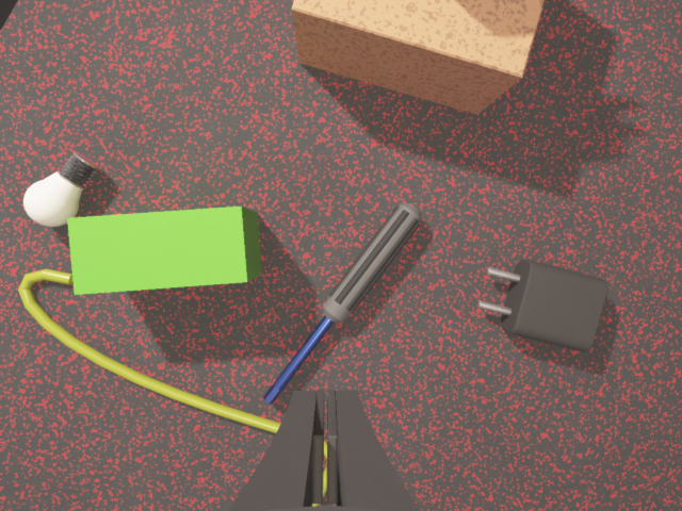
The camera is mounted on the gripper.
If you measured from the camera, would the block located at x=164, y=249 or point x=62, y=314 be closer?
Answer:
The block located at x=164, y=249
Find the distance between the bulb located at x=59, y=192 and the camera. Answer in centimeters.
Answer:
24.0 centimeters
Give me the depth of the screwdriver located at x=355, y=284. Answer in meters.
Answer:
0.252 meters
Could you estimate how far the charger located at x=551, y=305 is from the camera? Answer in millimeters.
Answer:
248 millimeters
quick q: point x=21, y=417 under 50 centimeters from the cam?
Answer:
Yes
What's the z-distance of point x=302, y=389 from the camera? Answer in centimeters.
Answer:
26.9 centimeters
